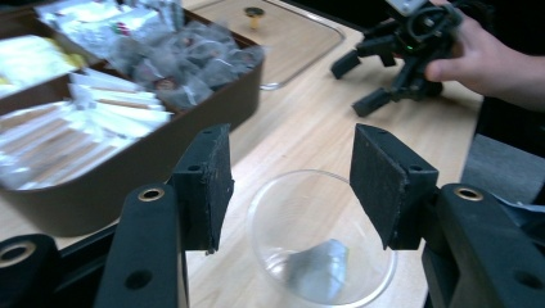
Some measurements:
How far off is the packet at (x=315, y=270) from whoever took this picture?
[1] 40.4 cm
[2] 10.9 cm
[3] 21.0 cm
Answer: [3] 21.0 cm
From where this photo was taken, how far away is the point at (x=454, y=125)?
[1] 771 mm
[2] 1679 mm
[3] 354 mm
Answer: [3] 354 mm
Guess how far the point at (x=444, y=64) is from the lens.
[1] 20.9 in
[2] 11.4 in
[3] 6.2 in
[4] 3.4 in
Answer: [2] 11.4 in
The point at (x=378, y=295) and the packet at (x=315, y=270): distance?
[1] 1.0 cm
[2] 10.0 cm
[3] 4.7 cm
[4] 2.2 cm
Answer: [3] 4.7 cm
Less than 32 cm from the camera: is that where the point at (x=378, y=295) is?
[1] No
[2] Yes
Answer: [2] Yes
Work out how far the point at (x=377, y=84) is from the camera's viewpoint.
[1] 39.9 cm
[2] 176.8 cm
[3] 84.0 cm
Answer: [1] 39.9 cm
